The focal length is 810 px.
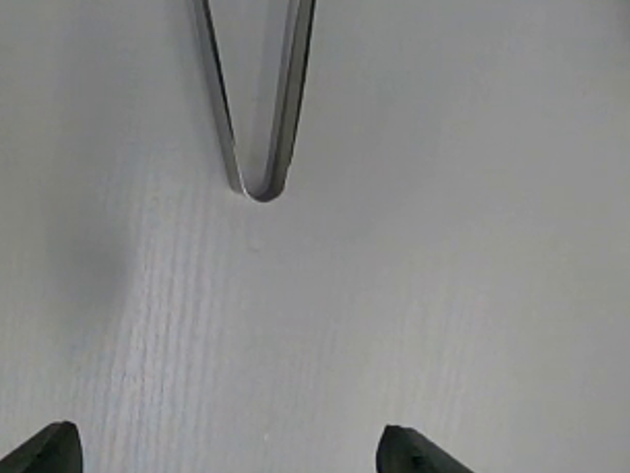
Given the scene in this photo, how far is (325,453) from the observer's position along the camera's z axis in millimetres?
303

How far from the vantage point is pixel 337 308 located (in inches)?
11.76

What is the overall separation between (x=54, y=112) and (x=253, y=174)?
0.225ft

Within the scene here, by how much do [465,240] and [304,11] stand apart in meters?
0.10

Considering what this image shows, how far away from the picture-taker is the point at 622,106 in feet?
1.10

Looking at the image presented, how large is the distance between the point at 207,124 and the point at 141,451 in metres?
0.12

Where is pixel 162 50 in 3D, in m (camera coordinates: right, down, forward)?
(-0.050, -0.060, 0.267)

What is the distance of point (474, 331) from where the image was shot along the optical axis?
32.1cm

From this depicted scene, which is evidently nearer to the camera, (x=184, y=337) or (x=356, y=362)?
(x=184, y=337)

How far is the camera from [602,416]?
0.35 metres

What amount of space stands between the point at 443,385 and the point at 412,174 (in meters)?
0.08

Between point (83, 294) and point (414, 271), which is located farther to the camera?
point (414, 271)

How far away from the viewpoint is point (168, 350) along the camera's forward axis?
0.907 feet

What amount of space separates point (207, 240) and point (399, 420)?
0.10 meters

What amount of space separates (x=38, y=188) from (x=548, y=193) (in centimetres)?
19.3

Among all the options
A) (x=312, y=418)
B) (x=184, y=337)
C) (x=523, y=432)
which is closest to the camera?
(x=184, y=337)

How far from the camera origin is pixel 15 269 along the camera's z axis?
0.26m

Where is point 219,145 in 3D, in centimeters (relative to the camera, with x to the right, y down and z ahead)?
(-3.3, -3.0, 27.7)

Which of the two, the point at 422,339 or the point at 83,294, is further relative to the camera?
the point at 422,339

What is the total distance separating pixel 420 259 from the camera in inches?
12.18

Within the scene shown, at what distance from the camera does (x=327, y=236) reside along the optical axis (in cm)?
29.5

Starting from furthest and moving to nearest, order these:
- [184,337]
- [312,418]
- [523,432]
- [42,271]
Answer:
[523,432] > [312,418] > [184,337] > [42,271]

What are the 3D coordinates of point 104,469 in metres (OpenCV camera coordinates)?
(-0.074, 0.082, 0.272)
